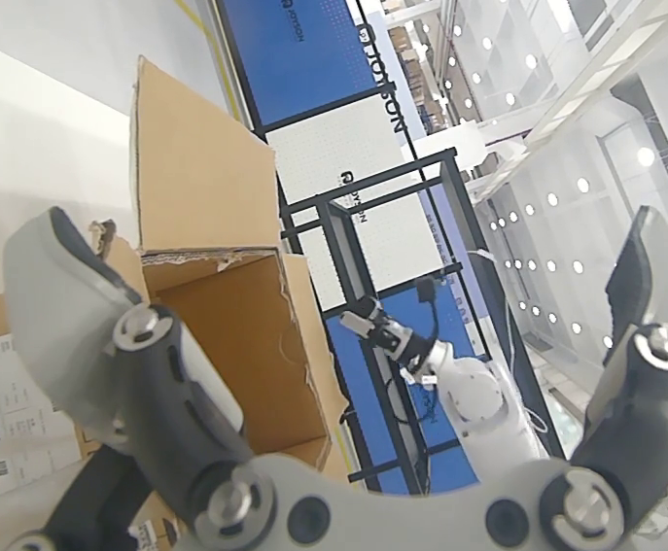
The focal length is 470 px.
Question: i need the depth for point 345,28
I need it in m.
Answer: 3.321 m.

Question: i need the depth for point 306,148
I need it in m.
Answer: 3.398 m.

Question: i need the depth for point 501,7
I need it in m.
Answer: 4.867 m.

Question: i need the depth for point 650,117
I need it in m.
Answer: 4.590 m.

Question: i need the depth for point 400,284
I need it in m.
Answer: 3.324 m.

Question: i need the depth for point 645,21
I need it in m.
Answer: 3.689 m.

